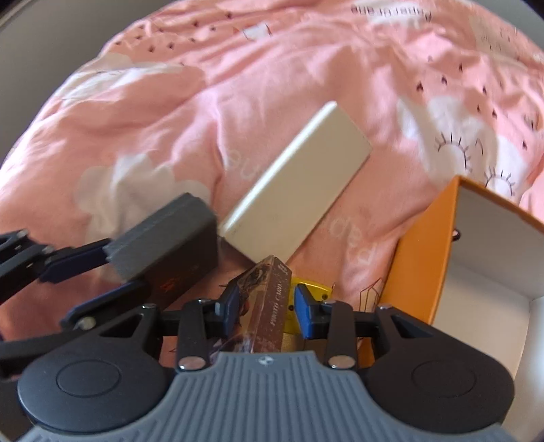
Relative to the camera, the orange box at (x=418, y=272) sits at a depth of 0.14 meters.
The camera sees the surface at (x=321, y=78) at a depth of 0.23 meters.
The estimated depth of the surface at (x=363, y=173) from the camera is 0.23 meters.
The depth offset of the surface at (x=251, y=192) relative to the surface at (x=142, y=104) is -0.04 meters.
